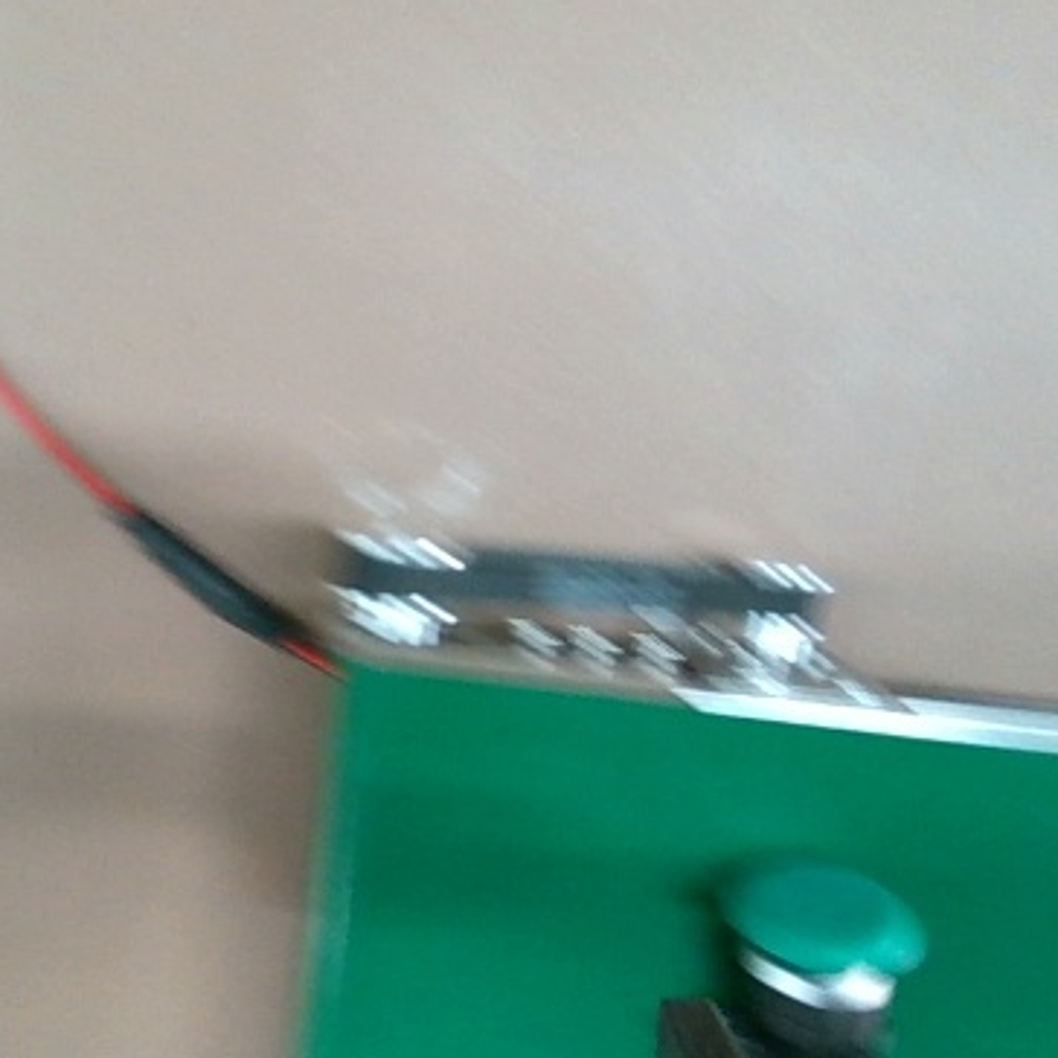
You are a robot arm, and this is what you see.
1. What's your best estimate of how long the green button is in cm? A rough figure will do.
I make the green button about 4 centimetres.
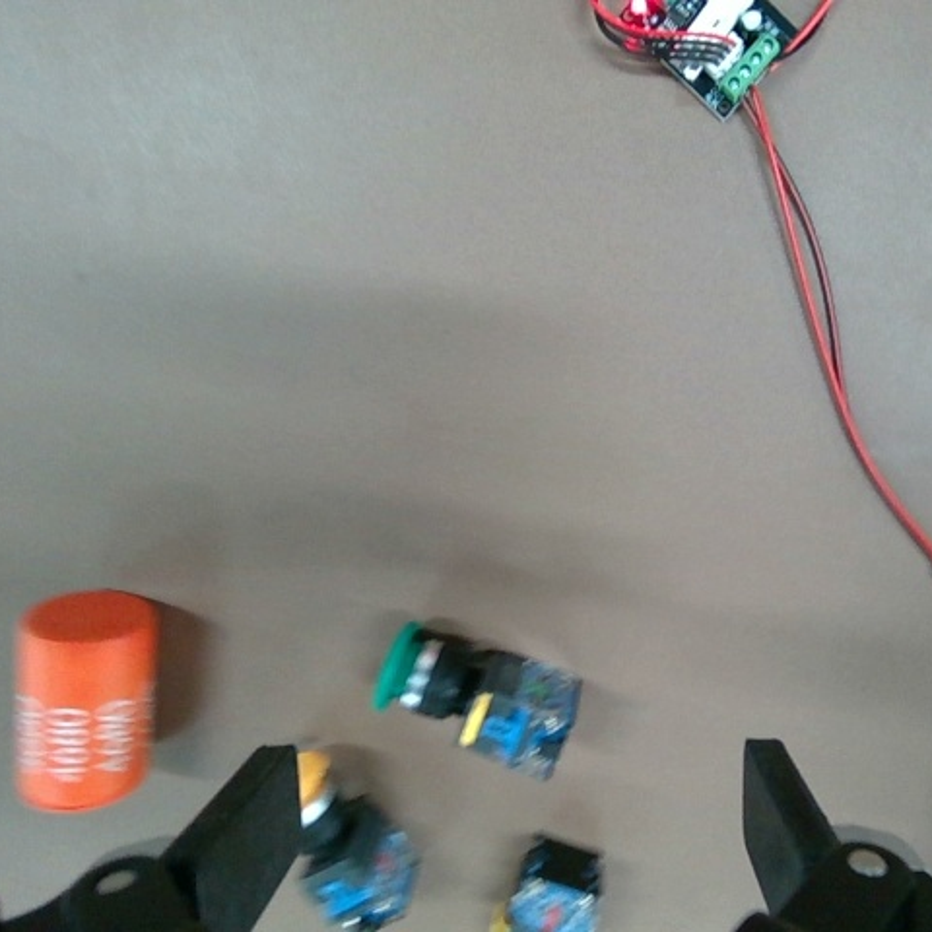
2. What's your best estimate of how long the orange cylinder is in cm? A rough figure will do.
I make the orange cylinder about 9 centimetres.
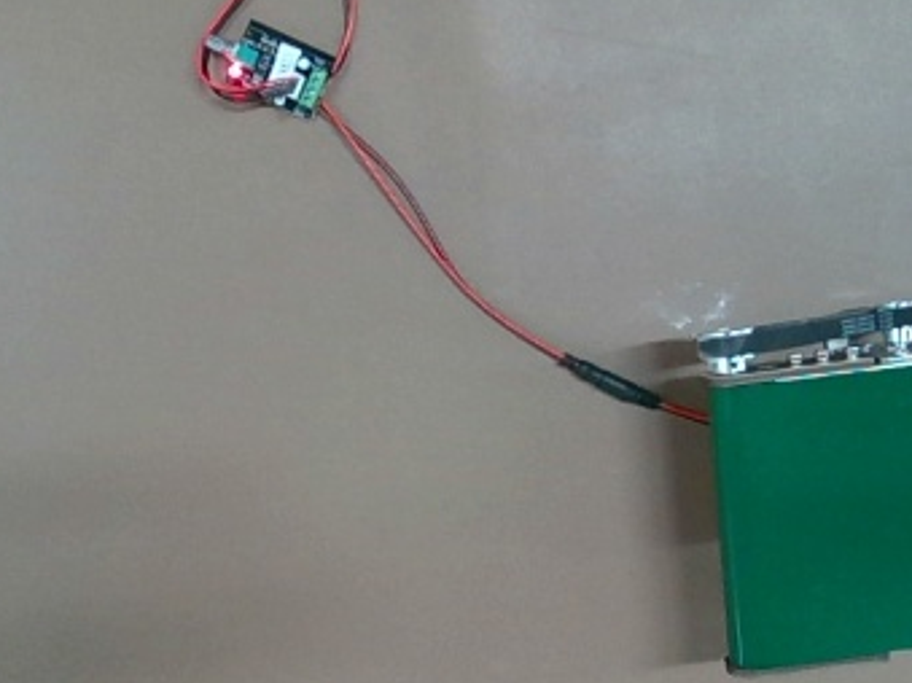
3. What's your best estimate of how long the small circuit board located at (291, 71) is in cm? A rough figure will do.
I make the small circuit board located at (291, 71) about 5 centimetres.
